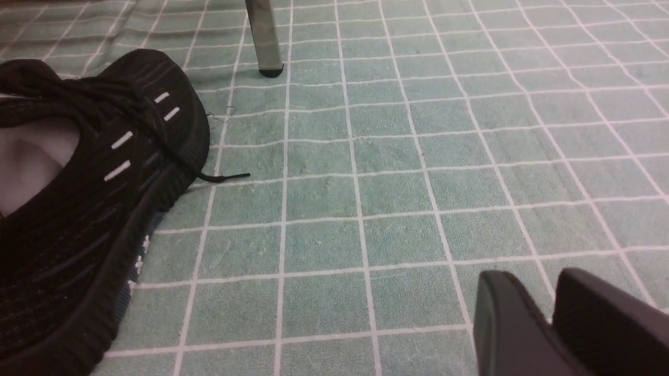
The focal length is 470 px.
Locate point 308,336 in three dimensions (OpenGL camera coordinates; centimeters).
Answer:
(-1.4, -7.5, -24.7)

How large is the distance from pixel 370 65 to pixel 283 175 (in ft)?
0.54

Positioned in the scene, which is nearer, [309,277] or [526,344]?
[526,344]

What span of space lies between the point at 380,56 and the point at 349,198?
192 mm

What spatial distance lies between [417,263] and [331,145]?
12.4 cm

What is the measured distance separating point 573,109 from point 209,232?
11.36 inches

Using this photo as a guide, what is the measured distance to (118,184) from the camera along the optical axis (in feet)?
0.85

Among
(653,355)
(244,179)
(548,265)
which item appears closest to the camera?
(653,355)

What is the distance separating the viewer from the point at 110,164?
25.6cm

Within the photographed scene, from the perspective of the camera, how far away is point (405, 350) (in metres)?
0.24

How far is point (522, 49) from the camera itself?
441 millimetres

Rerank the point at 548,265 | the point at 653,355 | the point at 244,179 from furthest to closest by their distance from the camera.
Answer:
the point at 244,179 > the point at 548,265 > the point at 653,355

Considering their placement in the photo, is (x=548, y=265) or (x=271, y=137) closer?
(x=548, y=265)

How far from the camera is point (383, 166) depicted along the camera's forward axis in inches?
13.30

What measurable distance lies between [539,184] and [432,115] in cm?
10.2

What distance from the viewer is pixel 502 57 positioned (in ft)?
1.42

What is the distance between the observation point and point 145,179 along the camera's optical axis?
10.84 inches

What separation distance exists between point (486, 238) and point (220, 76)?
0.29 m

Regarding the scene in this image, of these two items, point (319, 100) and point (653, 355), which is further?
point (319, 100)

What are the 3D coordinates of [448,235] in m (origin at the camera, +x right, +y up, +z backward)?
(0.069, -0.026, -0.289)

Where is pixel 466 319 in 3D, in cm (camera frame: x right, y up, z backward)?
(6.8, -6.6, -24.7)

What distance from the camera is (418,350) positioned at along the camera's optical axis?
0.778 ft

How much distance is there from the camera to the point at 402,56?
0.45 metres
